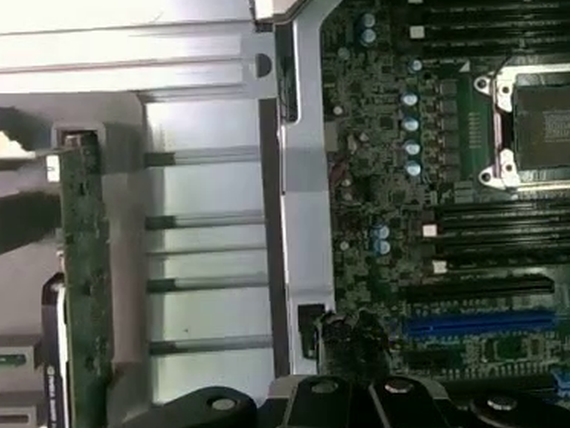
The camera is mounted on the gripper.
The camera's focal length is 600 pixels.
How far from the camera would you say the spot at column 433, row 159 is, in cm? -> 35.5 cm.
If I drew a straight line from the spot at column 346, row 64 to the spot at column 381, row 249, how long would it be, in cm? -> 11.1 cm.
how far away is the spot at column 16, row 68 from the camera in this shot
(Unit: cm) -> 37.6 cm.
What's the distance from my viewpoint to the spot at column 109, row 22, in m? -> 0.370 m.
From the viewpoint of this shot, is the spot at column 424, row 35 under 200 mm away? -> No.
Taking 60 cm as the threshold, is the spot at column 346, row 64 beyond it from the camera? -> No.
